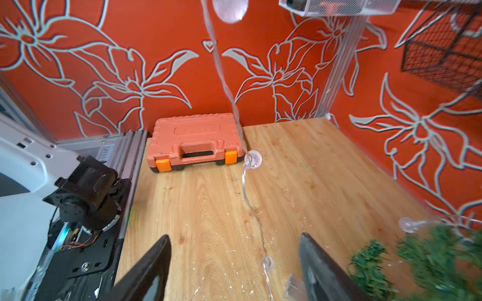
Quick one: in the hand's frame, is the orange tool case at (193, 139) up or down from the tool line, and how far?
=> Down by 0.117 metres
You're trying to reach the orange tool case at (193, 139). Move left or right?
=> Left
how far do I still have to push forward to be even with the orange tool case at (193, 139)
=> 0.391 metres
